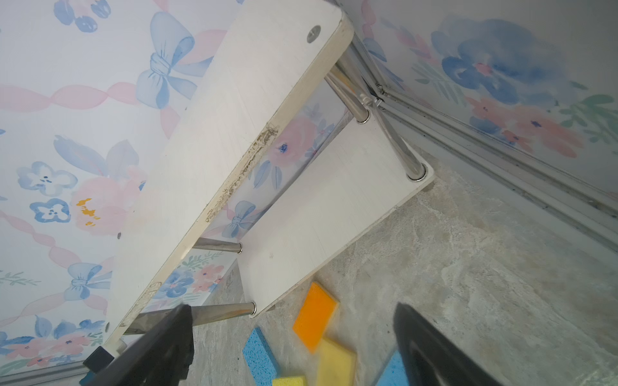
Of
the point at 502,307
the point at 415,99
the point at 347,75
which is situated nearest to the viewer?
the point at 347,75

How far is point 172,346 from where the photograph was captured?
0.080 m

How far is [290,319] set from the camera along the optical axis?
0.529m

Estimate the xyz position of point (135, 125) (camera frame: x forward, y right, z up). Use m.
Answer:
(0.403, -0.291, 0.118)

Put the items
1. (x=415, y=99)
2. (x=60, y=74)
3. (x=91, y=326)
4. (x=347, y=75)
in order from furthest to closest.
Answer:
1. (x=91, y=326)
2. (x=415, y=99)
3. (x=60, y=74)
4. (x=347, y=75)

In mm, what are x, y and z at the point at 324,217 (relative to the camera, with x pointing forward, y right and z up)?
(454, 65, -48)

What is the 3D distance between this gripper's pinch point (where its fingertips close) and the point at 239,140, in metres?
0.143

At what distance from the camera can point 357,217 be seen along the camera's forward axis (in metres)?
0.404

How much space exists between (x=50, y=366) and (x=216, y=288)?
53.2 centimetres

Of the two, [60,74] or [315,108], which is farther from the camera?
[315,108]

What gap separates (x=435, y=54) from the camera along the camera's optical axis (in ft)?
0.991

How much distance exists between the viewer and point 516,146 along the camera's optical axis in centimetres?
34.2

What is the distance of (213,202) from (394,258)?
34.7 centimetres

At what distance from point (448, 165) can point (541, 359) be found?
0.867 ft

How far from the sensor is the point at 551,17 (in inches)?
6.47

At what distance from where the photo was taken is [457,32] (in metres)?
0.241

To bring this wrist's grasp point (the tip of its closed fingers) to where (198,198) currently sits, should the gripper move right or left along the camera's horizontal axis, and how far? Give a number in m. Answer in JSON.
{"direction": "left", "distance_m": 0.095}

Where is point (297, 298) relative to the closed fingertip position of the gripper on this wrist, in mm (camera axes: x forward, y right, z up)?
(435, 13, -189)

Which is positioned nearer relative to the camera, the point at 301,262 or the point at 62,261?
the point at 301,262

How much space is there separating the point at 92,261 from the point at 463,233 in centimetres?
79.8

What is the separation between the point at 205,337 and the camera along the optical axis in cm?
74.9

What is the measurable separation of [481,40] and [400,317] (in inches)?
11.26

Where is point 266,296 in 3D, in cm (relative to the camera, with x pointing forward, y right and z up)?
(51.1, -6.2, -22.8)

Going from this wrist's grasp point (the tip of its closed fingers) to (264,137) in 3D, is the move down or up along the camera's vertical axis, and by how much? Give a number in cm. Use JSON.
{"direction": "up", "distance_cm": 9.3}

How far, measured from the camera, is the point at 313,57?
6.04 inches

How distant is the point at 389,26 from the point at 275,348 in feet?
2.174

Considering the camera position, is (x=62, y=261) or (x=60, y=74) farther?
(x=62, y=261)
